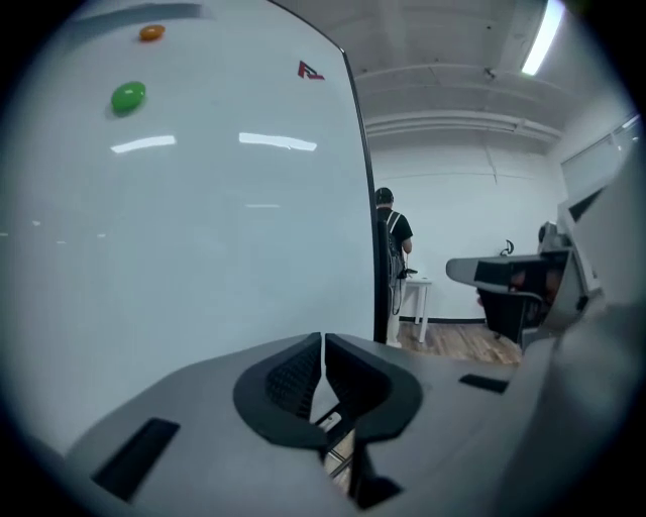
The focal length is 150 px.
### Range to point x=377, y=142 (feet)?
Roughly 7.4 feet

### What's the additional depth of point x=439, y=264 compared with point x=218, y=188 (feet)?
Roughly 6.0 feet

### Compute the depth of point x=207, y=179 in camera coordinates. Answer in feet.
Roughly 0.3 feet

### Report the depth value at point x=393, y=332. Answer in feet.
Roughly 4.8 feet

### depth from camera for point x=465, y=264
Answer in feet.
Roughly 0.4 feet

